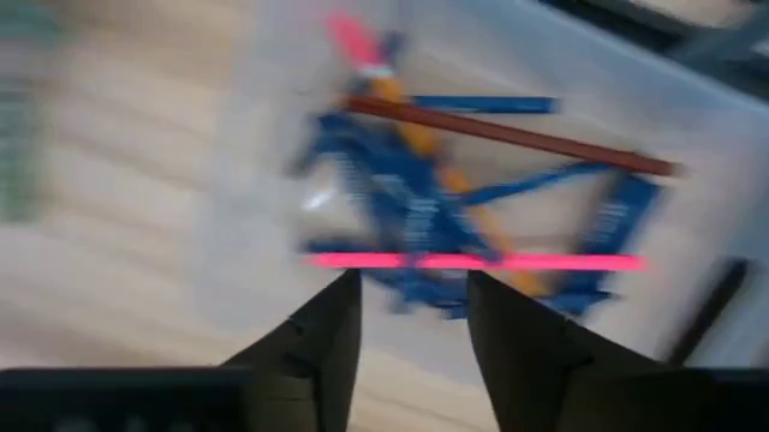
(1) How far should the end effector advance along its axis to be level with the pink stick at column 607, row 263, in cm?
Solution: 8
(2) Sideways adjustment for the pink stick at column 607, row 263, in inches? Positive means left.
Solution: -4
